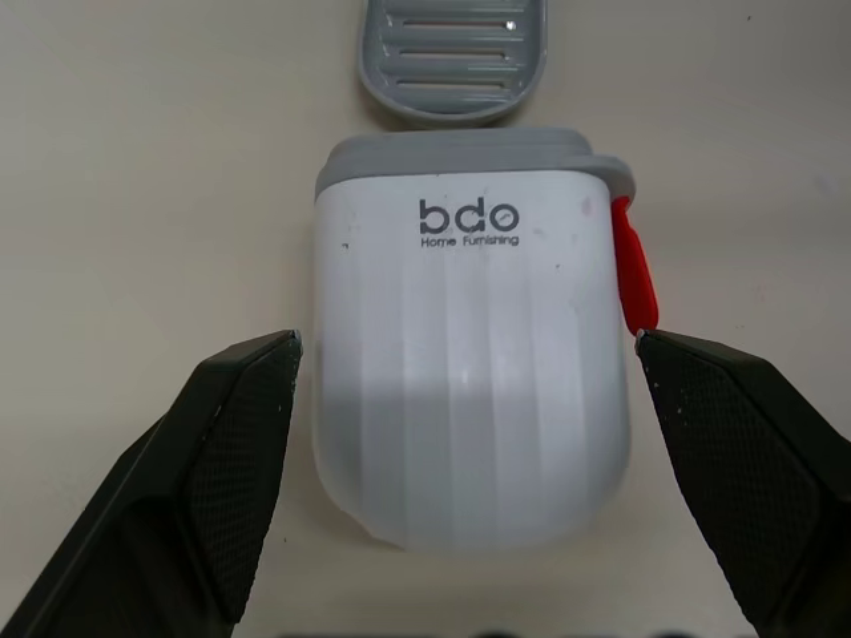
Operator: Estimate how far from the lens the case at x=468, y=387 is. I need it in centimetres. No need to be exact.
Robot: 9 centimetres
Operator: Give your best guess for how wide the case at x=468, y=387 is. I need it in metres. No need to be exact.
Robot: 0.06 metres
